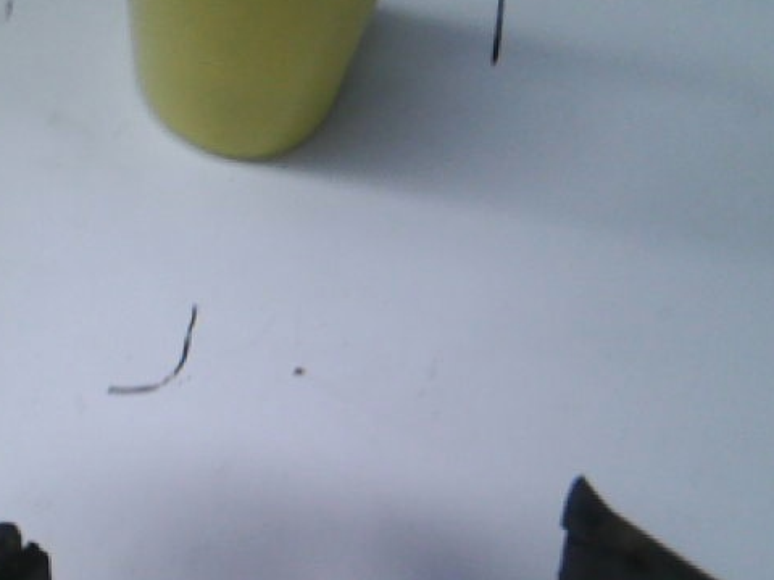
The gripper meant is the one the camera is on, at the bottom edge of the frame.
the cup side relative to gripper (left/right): left
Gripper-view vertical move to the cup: up
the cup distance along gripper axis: 0.11 m
